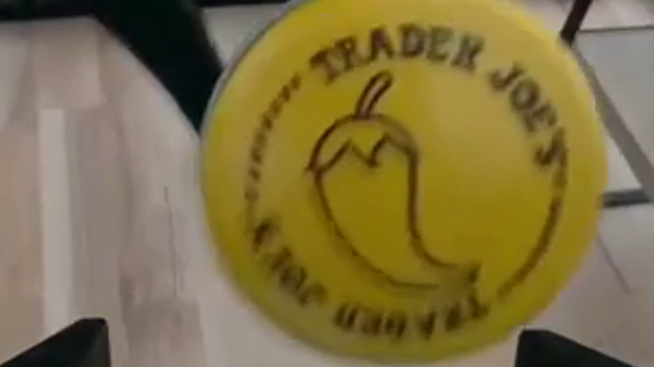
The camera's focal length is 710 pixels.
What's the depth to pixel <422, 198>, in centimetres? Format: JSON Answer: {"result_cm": 8.5}
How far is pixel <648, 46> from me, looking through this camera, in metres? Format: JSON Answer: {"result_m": 0.377}
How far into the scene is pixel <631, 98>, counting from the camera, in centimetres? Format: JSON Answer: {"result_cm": 35.0}
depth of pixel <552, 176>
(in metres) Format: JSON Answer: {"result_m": 0.087}
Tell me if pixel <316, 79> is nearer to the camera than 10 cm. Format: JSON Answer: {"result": true}
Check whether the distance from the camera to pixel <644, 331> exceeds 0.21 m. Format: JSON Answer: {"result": true}
